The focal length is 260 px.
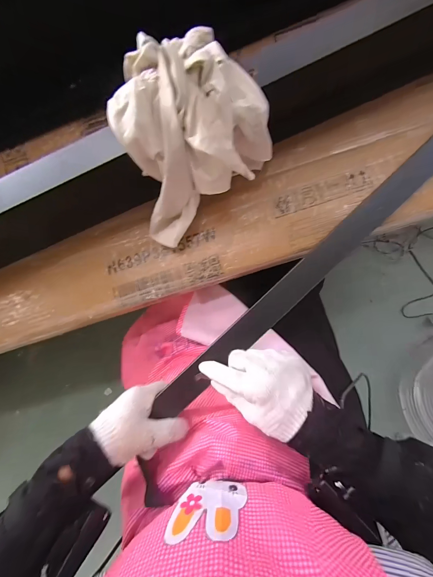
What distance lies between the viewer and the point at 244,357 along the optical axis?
12.11 inches

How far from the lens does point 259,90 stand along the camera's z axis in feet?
0.861

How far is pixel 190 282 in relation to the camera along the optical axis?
38.0cm

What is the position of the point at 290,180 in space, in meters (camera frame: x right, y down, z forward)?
(0.105, -0.154, 0.375)

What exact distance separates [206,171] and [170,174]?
0.040 m

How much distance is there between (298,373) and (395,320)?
40.81 inches

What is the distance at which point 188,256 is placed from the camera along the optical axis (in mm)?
378

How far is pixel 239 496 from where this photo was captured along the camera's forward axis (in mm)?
233

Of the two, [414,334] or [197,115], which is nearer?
[197,115]

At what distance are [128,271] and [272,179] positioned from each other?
0.807 feet

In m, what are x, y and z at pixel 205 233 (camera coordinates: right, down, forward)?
(-0.016, -0.079, 0.381)

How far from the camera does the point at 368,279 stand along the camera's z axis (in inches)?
44.74

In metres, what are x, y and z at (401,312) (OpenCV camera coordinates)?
(0.785, 0.102, 1.115)

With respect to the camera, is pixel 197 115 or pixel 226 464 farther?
pixel 226 464

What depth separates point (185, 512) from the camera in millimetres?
219

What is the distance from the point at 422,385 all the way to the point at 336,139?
40.63 inches

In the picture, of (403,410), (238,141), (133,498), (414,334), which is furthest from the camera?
(414,334)

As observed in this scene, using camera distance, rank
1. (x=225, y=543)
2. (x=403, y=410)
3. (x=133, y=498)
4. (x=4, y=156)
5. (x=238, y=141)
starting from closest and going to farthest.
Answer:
1. (x=225, y=543)
2. (x=238, y=141)
3. (x=133, y=498)
4. (x=4, y=156)
5. (x=403, y=410)

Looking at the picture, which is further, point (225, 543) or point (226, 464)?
point (226, 464)

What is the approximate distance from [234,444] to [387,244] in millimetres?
1134

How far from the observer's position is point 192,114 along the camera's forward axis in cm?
24.5

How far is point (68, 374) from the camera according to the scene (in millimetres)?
1287

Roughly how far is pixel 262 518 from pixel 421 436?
3.358 feet
